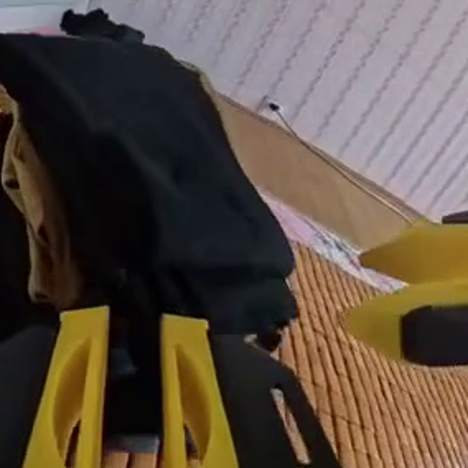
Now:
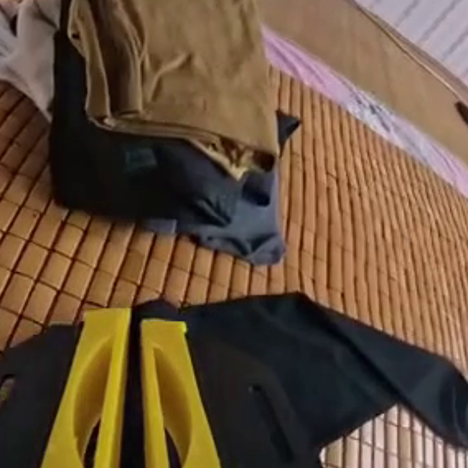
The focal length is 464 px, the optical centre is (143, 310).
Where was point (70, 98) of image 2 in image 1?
[3, 275]
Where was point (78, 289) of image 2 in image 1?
out of view
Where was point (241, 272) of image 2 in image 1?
out of view
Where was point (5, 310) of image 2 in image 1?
out of view
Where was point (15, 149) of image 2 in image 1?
out of view
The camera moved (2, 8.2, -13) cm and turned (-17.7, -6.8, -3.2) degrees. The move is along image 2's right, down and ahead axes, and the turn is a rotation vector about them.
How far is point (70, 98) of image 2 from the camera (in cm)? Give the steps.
Same point in image 1: (3, 275)
Lens distortion: too large to triangulate
Estimated depth ≈ 41.6 cm
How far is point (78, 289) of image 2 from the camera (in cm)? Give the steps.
Same point in image 1: out of view, so can't triangulate
Estimated depth ≈ 47.8 cm
